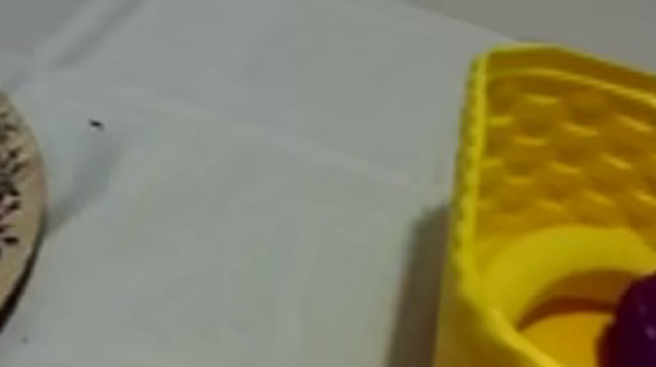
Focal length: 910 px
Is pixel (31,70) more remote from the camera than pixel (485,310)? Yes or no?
yes
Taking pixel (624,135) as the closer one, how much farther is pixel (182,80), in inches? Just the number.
3.9
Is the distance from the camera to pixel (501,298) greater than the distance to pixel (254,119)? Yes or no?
no
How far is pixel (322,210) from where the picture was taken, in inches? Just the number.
17.5
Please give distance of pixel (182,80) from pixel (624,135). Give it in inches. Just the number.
9.7
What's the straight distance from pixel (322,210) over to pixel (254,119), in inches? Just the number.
3.1
